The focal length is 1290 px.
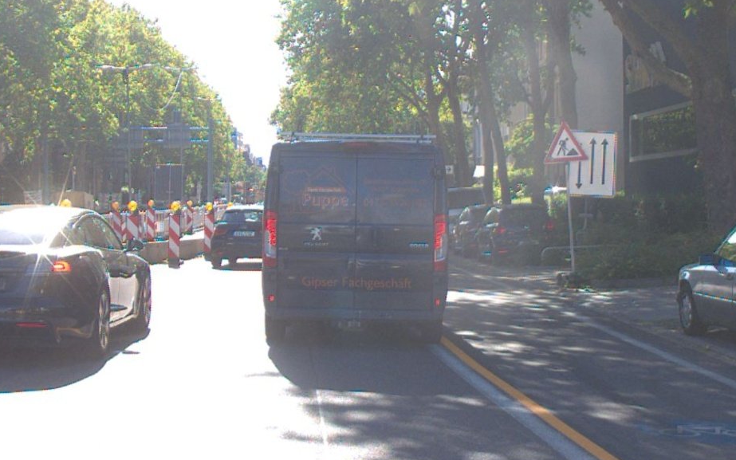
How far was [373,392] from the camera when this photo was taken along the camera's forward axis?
10690mm

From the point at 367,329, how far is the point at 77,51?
200 feet

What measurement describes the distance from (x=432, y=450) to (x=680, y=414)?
255 cm

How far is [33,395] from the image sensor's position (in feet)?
33.8

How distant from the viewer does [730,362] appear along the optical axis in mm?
13546

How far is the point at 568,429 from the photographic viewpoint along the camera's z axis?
911 cm

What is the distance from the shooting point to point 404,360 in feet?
42.4

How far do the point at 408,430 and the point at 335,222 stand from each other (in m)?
4.79

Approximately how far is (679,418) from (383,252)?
4.50 metres

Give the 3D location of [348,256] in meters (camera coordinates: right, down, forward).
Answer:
(-0.20, 0.26, 13.48)

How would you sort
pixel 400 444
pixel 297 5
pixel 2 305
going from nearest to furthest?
pixel 400 444 < pixel 2 305 < pixel 297 5

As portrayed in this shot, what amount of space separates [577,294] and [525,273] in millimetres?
6289

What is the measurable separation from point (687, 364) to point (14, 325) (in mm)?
6641

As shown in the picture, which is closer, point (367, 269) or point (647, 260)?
point (367, 269)

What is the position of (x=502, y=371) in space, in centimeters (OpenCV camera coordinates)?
(130, 130, 1253)

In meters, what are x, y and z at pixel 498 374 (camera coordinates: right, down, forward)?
(1.21, 1.28, 12.00)

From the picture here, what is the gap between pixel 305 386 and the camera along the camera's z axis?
11.0 m

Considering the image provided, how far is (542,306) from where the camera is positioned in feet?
65.9

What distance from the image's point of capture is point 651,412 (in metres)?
9.98

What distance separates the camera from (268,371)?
11.8m

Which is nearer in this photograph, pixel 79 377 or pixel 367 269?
pixel 79 377

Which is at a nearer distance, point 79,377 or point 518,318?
point 79,377

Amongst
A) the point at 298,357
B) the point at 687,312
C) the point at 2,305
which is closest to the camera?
the point at 2,305
